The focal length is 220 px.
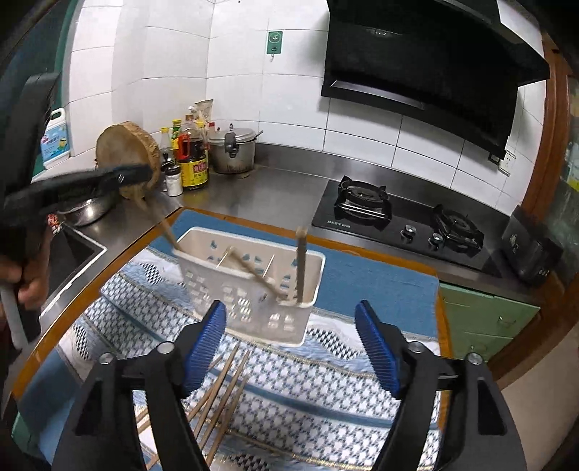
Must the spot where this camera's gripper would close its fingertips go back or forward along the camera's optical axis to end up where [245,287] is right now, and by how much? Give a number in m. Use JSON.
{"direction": "forward", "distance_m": 0.124}

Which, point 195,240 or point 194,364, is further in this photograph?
point 195,240

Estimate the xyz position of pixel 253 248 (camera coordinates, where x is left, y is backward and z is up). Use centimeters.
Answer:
(4.7, -29.9, -0.2)

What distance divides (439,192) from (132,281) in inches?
46.76

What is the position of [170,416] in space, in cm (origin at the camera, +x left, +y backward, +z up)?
(3.5, -4.5, -5.1)

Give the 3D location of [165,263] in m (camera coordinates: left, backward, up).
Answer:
(0.270, -0.435, -0.037)

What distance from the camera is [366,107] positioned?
786mm

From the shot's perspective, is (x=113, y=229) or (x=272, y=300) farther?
(x=113, y=229)

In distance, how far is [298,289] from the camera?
22.5cm

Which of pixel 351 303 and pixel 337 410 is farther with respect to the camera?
pixel 351 303

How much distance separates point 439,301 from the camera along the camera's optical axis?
0.41 meters

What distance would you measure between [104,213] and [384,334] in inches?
35.08

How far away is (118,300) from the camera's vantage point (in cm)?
33.5

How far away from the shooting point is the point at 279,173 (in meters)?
1.00

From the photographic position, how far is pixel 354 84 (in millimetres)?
706

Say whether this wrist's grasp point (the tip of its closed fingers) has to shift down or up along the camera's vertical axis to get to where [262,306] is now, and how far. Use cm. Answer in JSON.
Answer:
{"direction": "down", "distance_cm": 3.9}

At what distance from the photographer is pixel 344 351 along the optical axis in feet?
1.04

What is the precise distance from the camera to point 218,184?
2.759ft

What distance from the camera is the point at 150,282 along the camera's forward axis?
390 mm

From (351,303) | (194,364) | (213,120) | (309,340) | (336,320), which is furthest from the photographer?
(213,120)

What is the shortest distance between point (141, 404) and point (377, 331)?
1.094 ft

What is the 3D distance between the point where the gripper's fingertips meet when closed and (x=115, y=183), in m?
0.17

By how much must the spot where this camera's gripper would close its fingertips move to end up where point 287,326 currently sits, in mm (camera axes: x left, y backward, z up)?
(3, -163, -73)

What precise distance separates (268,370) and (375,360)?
24.5cm

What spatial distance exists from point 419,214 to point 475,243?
275 millimetres

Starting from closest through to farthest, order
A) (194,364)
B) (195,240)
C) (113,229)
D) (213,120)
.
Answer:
(194,364), (195,240), (113,229), (213,120)

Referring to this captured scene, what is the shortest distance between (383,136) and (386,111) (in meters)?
0.12
